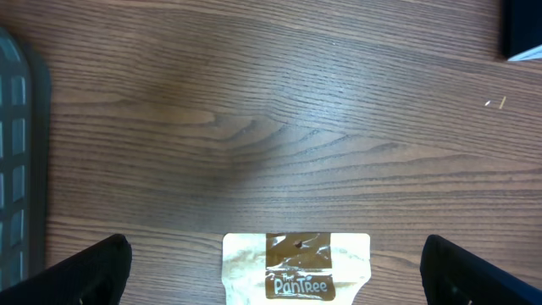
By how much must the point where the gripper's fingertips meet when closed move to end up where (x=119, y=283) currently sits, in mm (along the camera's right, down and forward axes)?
(-49, 9, -6)

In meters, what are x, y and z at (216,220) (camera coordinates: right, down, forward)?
(-0.057, 0.069, 0.281)

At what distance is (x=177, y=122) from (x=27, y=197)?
0.13 meters

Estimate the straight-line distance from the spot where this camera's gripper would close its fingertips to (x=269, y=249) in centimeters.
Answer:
20.1

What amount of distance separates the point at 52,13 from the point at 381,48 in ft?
0.98

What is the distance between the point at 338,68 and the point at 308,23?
50 millimetres

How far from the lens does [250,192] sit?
278mm

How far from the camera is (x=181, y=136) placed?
263 millimetres

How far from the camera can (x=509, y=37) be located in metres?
0.27

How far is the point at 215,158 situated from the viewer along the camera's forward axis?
0.27 metres

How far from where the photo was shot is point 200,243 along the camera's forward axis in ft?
0.93

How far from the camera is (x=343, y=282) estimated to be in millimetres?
283

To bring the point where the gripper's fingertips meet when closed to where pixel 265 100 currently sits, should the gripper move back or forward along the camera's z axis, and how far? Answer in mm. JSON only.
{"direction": "forward", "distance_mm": 168}

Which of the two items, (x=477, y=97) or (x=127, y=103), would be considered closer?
(x=127, y=103)

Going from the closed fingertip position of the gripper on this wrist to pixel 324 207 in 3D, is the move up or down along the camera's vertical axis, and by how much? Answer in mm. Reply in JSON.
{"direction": "down", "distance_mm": 23}

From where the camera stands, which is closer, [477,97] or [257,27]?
[257,27]

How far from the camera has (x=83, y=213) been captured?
0.27 meters

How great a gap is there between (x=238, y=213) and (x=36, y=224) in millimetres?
181

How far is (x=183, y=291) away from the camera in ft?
0.96

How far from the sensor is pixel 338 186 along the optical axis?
0.28 meters

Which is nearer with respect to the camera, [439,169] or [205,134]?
[205,134]

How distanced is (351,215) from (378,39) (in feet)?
0.58

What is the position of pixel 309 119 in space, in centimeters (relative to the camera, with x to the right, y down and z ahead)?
(3.7, -3.3, 27.0)

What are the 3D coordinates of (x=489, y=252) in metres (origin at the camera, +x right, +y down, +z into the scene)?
(0.251, 0.115, 0.313)

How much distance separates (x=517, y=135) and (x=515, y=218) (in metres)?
0.10
